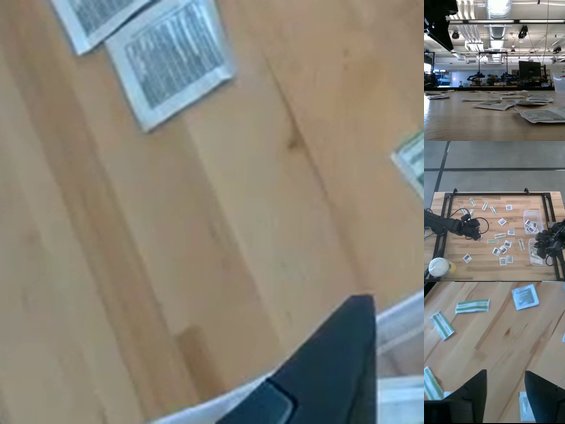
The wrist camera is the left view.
Let me know the depth of the point at (419, 95). Give it in mm. No need to be exact.
about 254 millimeters
Could you estimate how far the point at (292, 111) is from the camera? Give it in mm. No need to be exact.
about 279 millimeters
Could you estimate how far the point at (328, 159) is from the camera? Give it in mm. No need to be exact.
about 269 millimeters
Can you tell how far the point at (264, 394) is from the camera? Give it in mm. No need to be exact.
about 72 millimeters
What's the depth of the point at (30, 149) in this frame? Give it in mm. No need to be exact.
about 338 millimeters
